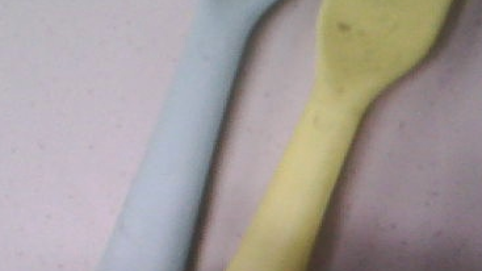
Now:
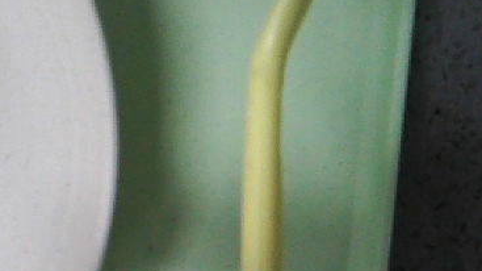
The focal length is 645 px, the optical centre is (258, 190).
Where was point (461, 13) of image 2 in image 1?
out of view
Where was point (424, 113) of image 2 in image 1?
out of view
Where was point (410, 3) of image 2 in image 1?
out of view
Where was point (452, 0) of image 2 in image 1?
out of view
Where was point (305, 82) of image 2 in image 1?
out of view
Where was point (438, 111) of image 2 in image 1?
out of view
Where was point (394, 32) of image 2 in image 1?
out of view
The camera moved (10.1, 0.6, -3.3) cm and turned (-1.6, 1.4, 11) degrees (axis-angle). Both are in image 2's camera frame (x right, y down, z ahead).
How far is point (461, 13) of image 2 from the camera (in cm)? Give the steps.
Match in image 1: out of view, so can't triangulate
Estimated depth ≈ 16.2 cm
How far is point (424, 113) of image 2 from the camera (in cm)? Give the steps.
Match in image 1: out of view, so can't triangulate
Estimated depth ≈ 16.5 cm
